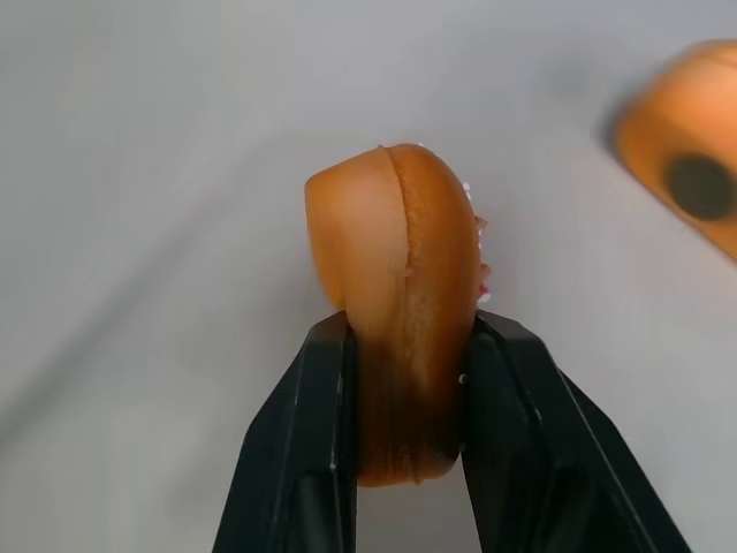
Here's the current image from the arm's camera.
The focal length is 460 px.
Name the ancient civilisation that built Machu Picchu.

The Inca

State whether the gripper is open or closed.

Closed around an object

From this vantage point, how far off is pixel (530, 380)?

6.4 cm

In terms of depth, which comes first from the camera: pixel (617, 142) or pixel (340, 387)?

pixel (340, 387)

need distance pixel (617, 142) to pixel (182, 230)

15.1 cm

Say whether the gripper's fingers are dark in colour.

Yes, the gripper's fingers are black.

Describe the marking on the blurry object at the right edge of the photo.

It has a dark round spot on its side.

